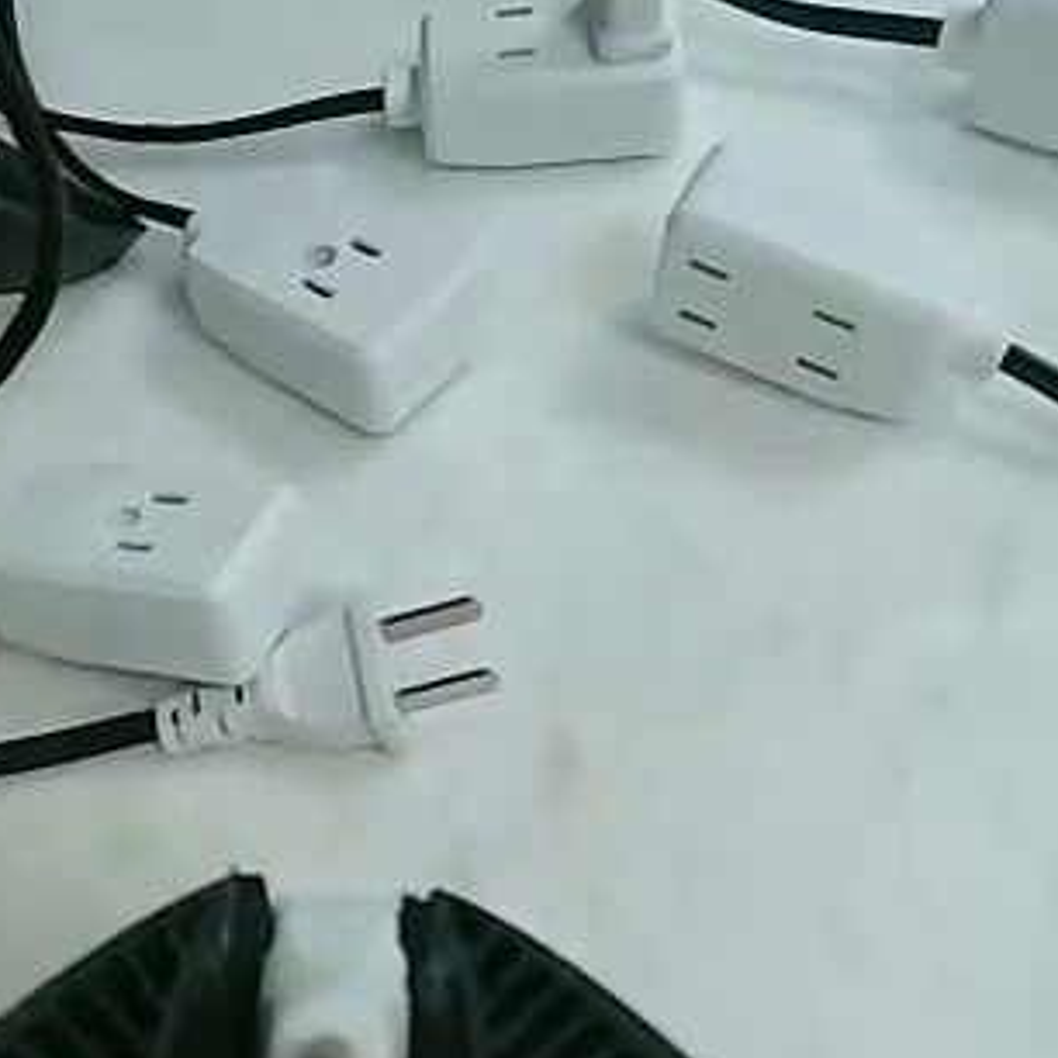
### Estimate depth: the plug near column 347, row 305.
25.8 centimeters.

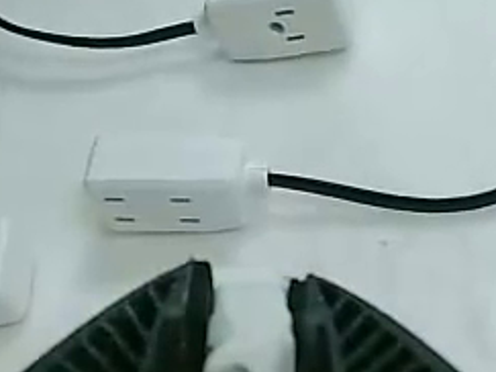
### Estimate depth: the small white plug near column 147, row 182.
27.8 centimeters.

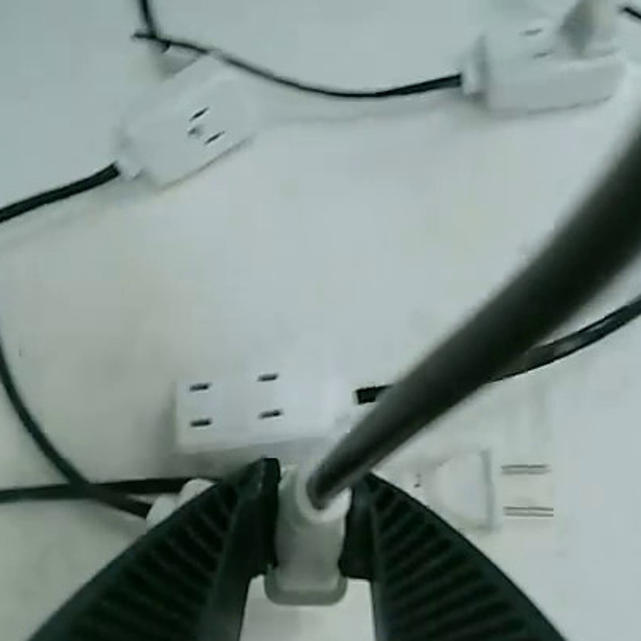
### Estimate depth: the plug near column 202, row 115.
25.3 centimeters.

